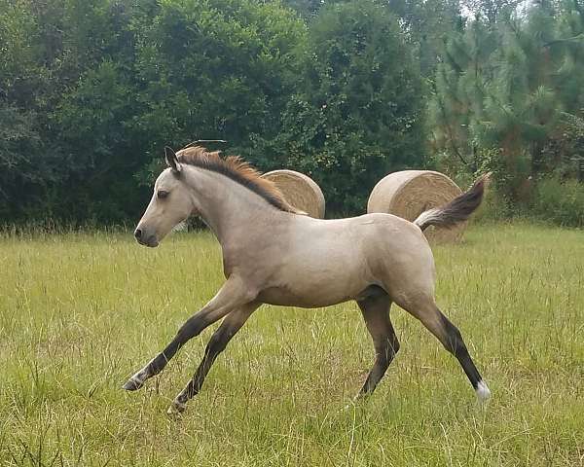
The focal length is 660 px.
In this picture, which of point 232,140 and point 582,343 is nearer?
point 582,343

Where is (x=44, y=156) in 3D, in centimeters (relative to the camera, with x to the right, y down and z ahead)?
(-544, -170, 1454)

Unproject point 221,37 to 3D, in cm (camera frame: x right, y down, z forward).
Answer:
(-163, -452, 1525)

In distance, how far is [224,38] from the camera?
600 inches

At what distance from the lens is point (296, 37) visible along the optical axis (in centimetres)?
1677

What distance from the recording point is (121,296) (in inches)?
268

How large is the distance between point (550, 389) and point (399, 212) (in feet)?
23.0

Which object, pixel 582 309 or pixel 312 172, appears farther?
pixel 312 172

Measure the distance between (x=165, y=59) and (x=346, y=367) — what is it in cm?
1193

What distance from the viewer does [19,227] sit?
1390 cm

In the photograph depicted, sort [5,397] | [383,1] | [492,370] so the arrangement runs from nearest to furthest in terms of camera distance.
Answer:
[5,397], [492,370], [383,1]

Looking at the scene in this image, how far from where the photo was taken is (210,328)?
5863 millimetres

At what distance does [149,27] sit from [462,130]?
930 cm

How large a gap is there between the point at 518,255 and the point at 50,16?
12.1 metres

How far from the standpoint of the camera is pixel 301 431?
355 centimetres

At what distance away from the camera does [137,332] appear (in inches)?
214

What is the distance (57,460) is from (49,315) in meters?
3.18

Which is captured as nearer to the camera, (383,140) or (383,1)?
(383,140)

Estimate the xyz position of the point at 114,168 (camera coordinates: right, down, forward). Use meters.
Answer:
(-4.28, -1.56, 15.96)

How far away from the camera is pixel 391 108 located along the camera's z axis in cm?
1569

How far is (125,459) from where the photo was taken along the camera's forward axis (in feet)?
10.3

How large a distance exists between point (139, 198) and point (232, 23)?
4651mm

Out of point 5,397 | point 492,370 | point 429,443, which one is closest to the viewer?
point 429,443
